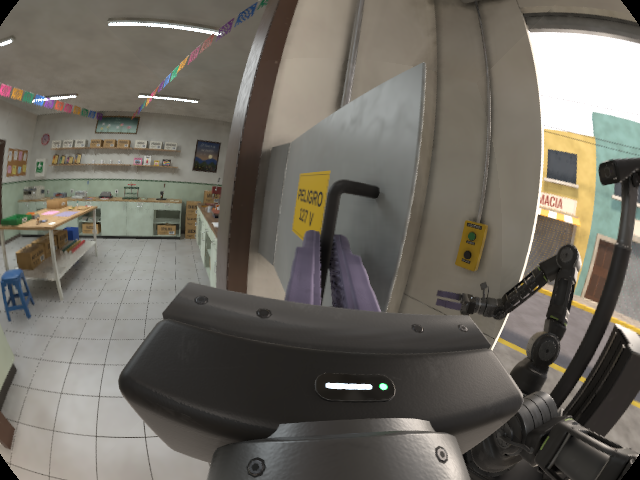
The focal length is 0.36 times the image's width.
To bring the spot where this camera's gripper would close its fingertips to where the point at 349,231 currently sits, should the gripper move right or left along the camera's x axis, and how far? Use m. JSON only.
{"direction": "right", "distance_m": 0.023}

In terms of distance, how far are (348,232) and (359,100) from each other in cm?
13.3

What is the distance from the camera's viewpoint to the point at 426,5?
76.0 centimetres

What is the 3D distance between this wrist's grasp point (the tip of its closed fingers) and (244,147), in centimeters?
47.1

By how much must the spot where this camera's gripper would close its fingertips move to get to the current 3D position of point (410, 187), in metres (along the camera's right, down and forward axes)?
(0.053, -0.038, -0.051)

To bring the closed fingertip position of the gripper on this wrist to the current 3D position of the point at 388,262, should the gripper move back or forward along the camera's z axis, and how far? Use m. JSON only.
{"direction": "back", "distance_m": 0.035}

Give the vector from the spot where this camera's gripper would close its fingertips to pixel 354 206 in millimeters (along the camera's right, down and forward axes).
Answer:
(27, -35, 16)

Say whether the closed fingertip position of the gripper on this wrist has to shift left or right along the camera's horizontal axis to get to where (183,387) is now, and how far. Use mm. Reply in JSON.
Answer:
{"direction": "left", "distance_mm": 32}

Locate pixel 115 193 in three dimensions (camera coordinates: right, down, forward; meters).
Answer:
(-4.760, -1.082, 3.844)

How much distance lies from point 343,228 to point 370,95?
0.425 ft

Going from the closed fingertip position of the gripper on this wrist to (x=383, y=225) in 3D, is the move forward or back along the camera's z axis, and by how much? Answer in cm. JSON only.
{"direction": "back", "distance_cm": 2.6}

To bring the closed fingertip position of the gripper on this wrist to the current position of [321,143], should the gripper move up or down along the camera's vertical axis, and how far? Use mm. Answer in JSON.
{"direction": "up", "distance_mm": 136}

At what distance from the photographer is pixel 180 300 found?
0.203 feet

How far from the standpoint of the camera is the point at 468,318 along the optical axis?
0.077 meters

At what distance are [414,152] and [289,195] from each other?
13.51 inches

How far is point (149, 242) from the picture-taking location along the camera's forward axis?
3.961 m

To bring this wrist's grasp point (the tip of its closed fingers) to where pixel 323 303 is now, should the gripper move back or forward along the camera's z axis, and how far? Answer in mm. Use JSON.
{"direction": "forward", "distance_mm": 64}

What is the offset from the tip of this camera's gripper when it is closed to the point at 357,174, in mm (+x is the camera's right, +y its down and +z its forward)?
(30, -63, 14)

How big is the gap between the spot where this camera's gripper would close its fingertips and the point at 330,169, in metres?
0.114

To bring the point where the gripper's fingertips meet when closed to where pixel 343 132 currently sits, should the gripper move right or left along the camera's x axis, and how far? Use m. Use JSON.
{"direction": "right", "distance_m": 0.022}
